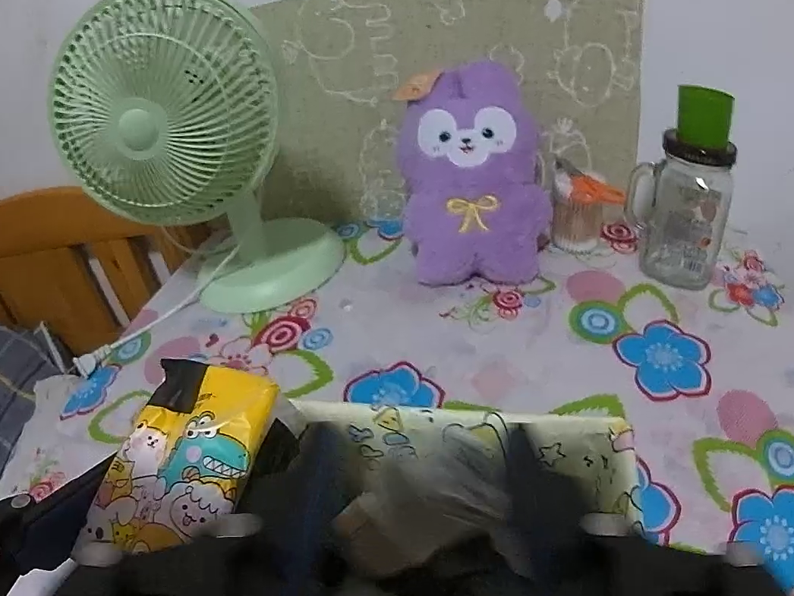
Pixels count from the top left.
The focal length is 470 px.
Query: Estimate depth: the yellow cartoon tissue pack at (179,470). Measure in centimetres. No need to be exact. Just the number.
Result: 11
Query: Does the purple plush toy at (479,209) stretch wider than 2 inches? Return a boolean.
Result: true
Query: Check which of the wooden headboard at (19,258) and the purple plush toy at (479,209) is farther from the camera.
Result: wooden headboard
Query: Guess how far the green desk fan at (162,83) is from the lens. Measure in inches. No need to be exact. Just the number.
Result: 11
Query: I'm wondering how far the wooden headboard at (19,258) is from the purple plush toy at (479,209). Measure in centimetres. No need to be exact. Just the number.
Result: 88
